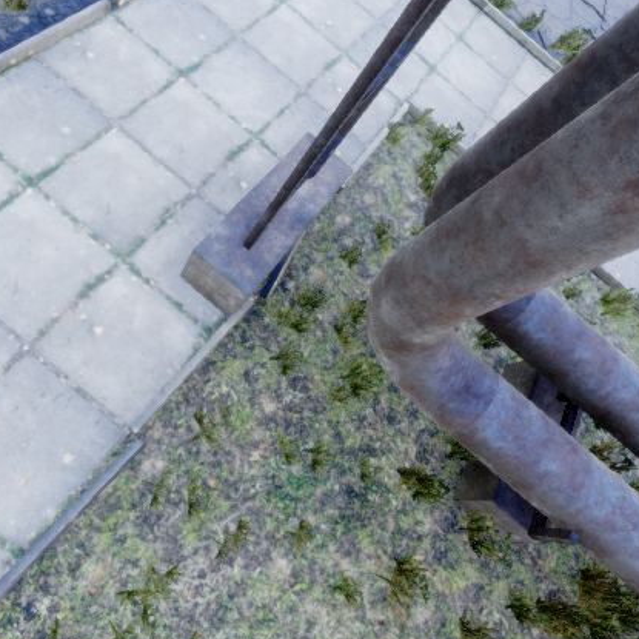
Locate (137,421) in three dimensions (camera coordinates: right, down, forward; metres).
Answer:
(-1.36, 0.74, 3.66)

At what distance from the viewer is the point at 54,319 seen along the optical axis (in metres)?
3.71

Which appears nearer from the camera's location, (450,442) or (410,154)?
(450,442)

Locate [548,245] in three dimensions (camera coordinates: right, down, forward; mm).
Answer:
(948, -322, 2124)

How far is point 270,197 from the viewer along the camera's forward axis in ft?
13.6

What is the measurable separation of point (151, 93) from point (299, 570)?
14.8 ft

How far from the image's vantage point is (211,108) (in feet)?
16.0

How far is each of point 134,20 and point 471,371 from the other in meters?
4.81

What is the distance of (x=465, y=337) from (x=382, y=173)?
2050 mm

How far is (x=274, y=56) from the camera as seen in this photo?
5.47 metres

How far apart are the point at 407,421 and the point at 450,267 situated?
2.56 m

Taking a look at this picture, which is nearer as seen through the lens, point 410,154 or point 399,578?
point 399,578

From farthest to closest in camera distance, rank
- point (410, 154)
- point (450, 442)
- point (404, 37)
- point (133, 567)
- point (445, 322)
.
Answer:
1. point (410, 154)
2. point (450, 442)
3. point (133, 567)
4. point (445, 322)
5. point (404, 37)

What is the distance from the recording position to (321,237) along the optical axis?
197 inches

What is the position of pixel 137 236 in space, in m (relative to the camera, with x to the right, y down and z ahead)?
(-1.60, -0.74, 4.14)

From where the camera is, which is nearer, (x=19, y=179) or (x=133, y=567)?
(x=133, y=567)

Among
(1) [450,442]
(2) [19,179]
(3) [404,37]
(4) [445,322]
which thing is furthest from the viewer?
(1) [450,442]

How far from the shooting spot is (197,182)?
4.58 metres

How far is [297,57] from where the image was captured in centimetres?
562

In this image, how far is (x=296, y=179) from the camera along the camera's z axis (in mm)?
3001

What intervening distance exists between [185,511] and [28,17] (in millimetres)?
4754

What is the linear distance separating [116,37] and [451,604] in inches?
241

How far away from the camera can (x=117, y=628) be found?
3.41 metres
